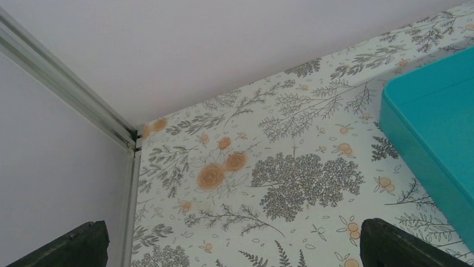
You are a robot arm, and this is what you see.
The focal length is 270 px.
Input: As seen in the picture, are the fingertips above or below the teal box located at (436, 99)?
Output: below
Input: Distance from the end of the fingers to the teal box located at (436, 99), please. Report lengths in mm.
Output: 333 mm
